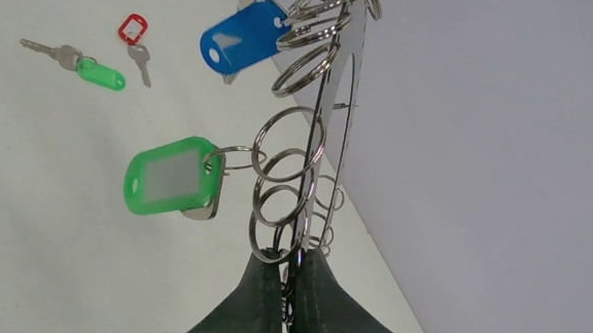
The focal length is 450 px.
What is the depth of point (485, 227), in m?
0.56
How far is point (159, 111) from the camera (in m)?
0.48
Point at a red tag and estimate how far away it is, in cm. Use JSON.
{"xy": [134, 27], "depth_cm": 49.0}
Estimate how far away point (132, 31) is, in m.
0.49
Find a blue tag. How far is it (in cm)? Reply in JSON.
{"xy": [237, 43], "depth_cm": 18.1}
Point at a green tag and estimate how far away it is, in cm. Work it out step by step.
Location: (170, 182)
Opposite edges: (166, 144), (179, 210)
Size in pixels = √((179 - 166)² + (210 - 144)²) = 67 px
True size ≈ 2.1 cm
Distance from the camera = focal length × true size / size in pixels = 450 × 2.1 / 67 = 14.1 cm
